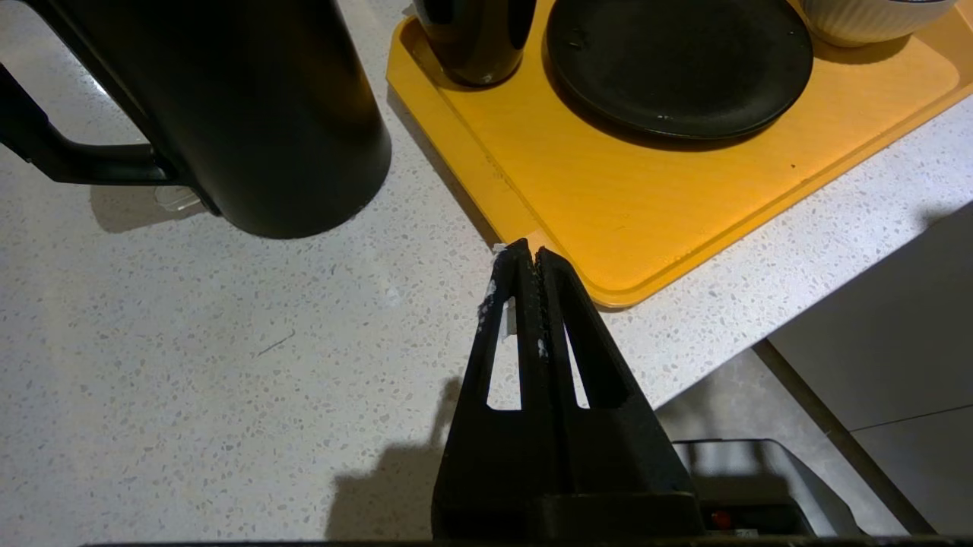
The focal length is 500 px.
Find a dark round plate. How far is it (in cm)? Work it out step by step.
Pixel: (687, 67)
Edges: (551, 69), (810, 69)
Apparent span = 810 - 551 = 259 px
Physical span ~ 20.3 cm
Distance from the camera = focal length * physical span / apparent span = 500 * 20.3 / 259 = 39.2 cm
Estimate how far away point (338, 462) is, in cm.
28.4
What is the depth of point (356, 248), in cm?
34.7
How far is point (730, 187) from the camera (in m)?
0.36
